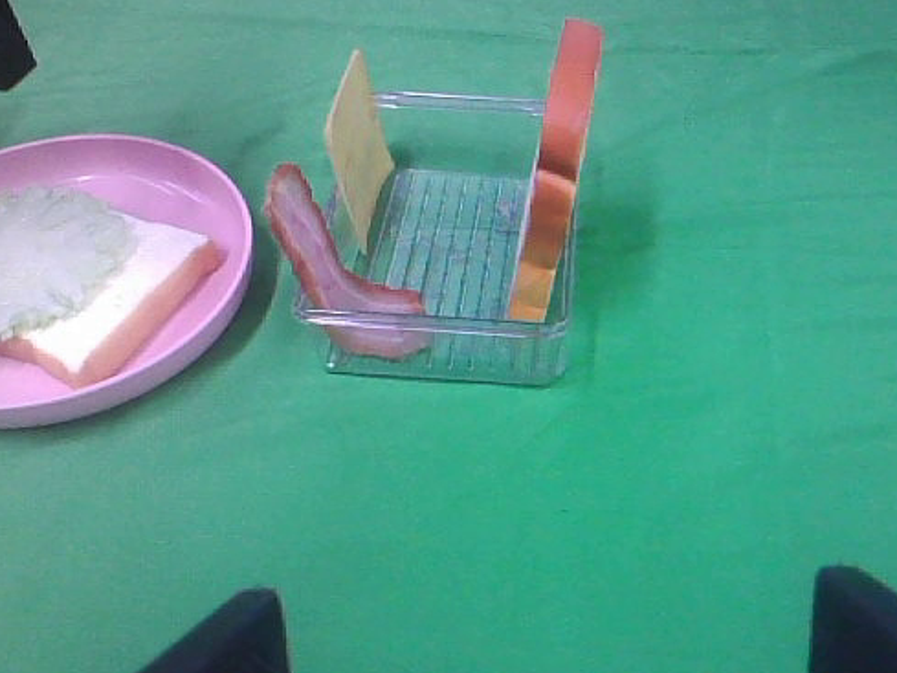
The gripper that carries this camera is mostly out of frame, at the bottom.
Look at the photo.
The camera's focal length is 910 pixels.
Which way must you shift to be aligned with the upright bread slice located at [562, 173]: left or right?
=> Easy: right.
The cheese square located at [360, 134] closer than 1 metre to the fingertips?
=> yes
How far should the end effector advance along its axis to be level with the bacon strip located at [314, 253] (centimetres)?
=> The bacon strip located at [314, 253]: 34.3 centimetres.
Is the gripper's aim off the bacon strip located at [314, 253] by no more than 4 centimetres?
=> no
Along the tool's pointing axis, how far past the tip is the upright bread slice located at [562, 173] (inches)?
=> 12.7 inches ahead.
